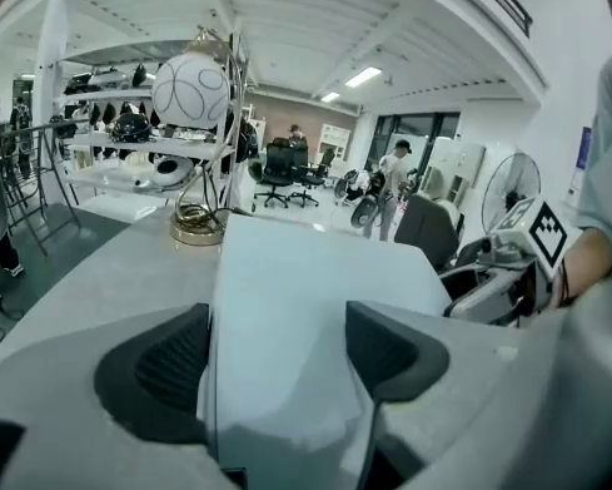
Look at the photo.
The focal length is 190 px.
Is the surface at [144, 54] or is the surface at [182, 217] the farther one from the camera? Answer in a sentence. Of the pair the surface at [144, 54] and the surface at [182, 217], the one farther out is the surface at [144, 54].
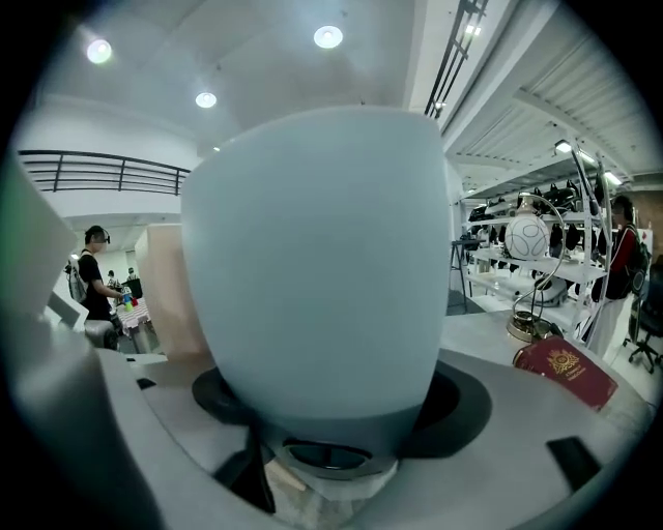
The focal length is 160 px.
Is the surface at [472, 334] or is the surface at [452, 222] the farther one from the camera? Answer in a sentence. Of the pair the surface at [472, 334] and the surface at [452, 222], the one farther out is the surface at [452, 222].
